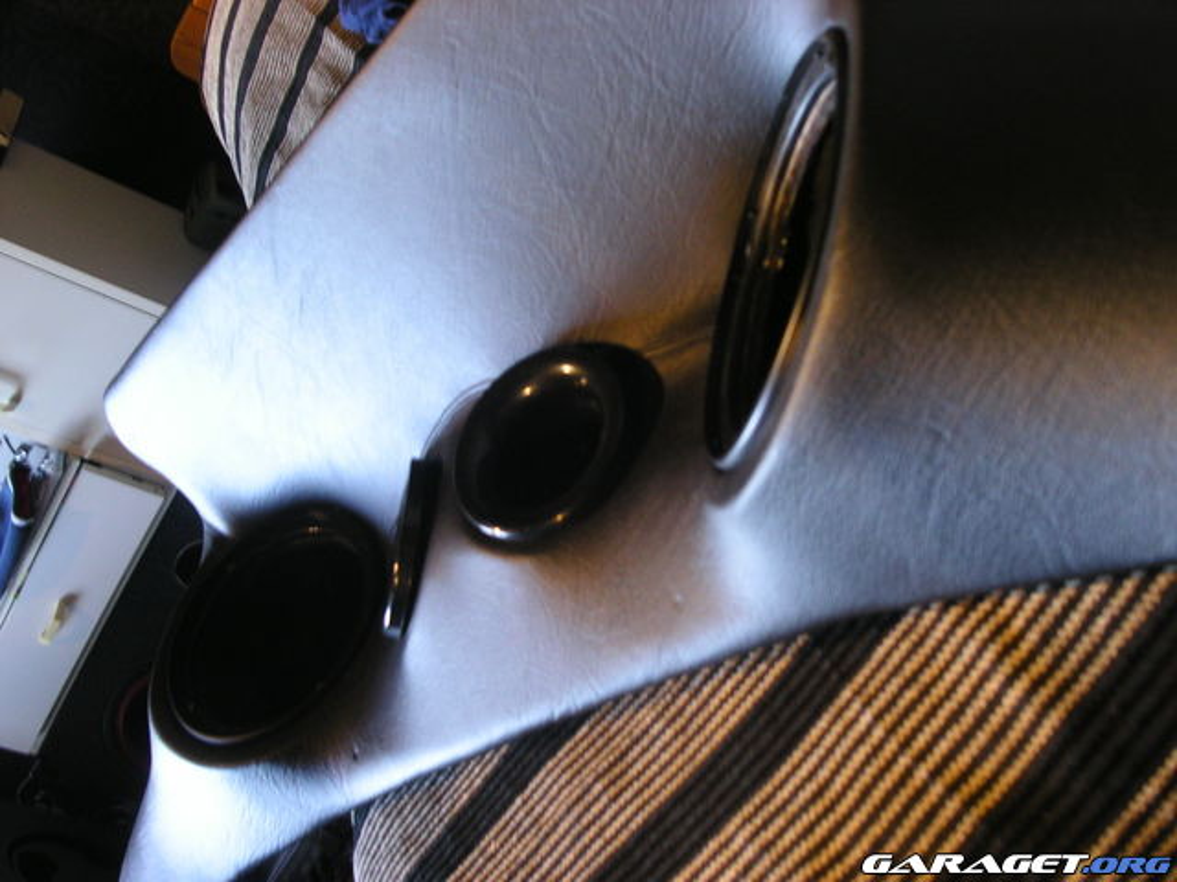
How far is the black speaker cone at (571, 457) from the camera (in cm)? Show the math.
Edge pixels: (456, 442), (647, 442)
Physical span ≈ 8.1 cm
Span in the image = 647 − 456 = 191 px
Focal length ≈ 1290 px
Distance = focal length × physical span ÷ span in the image = 1290 × 8.1 ÷ 191 = 54.7 cm
